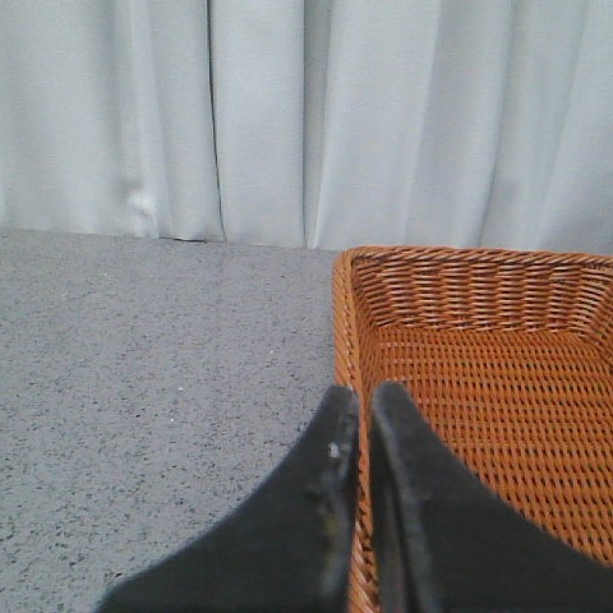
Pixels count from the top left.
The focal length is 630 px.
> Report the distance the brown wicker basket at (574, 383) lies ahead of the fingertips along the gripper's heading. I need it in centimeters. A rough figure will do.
29
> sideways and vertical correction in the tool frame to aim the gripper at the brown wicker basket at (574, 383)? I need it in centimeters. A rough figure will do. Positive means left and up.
(-15, -15)
